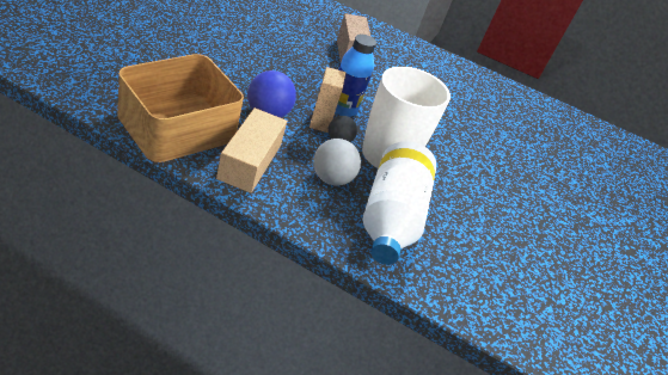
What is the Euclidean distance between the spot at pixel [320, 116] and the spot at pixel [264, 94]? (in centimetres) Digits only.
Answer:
8.7
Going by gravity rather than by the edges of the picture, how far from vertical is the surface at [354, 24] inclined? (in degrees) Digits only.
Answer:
89
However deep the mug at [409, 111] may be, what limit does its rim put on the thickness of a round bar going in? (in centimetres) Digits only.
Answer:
8.3
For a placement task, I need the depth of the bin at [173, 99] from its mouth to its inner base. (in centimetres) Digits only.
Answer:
6.4
